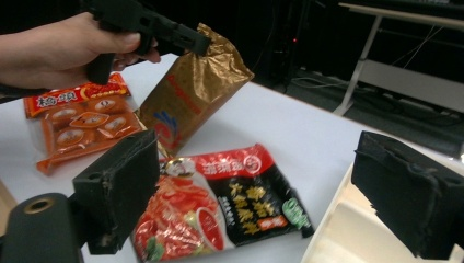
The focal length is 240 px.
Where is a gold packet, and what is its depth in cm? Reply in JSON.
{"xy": [201, 80], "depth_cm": 30.0}
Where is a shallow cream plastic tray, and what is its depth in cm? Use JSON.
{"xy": [354, 238], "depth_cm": 26.0}
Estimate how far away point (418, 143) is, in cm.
153.3
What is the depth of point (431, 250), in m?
0.064
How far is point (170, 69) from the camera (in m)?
0.319
